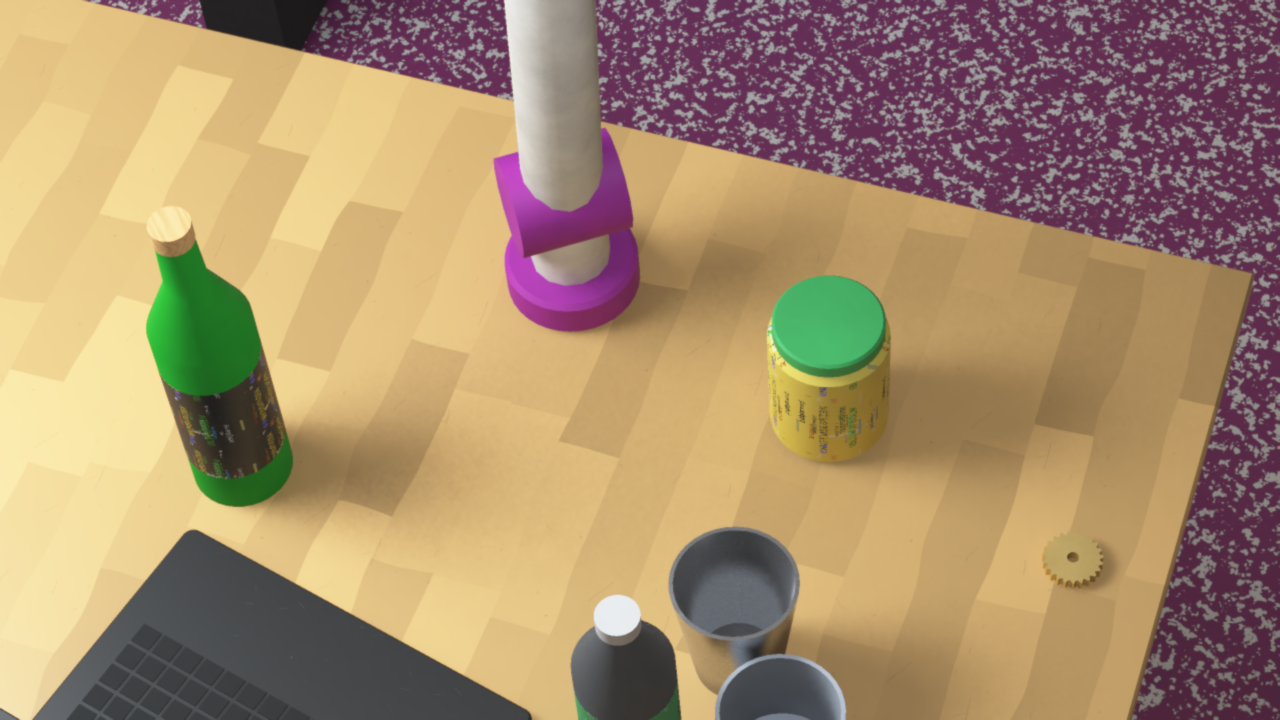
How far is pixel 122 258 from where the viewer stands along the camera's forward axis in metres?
2.361

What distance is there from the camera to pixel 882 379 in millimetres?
2156

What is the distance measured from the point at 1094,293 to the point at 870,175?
93.8cm

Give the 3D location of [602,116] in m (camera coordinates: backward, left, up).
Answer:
(-3.277, 0.041, 0.269)

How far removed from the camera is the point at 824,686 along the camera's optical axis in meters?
2.032

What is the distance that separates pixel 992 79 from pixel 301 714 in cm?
144.3

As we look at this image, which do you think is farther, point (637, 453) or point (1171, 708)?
point (1171, 708)

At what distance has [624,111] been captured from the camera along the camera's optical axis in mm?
3280

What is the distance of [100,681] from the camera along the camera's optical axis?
83.85 inches

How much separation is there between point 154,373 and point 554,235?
341 mm

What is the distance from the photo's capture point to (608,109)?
129.23 inches

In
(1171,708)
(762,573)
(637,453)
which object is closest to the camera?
(762,573)

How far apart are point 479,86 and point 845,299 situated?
1.240 metres

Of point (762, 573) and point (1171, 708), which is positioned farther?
point (1171, 708)

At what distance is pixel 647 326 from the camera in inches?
90.36

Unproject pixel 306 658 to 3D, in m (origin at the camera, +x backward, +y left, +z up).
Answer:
(-2.132, 0.240, -0.214)

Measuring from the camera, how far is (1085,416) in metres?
2.226
